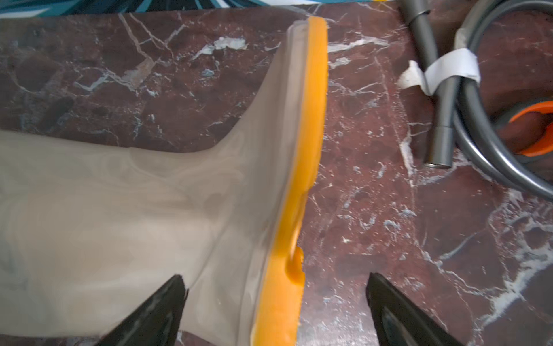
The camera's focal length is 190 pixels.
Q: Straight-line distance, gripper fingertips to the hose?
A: 226 mm
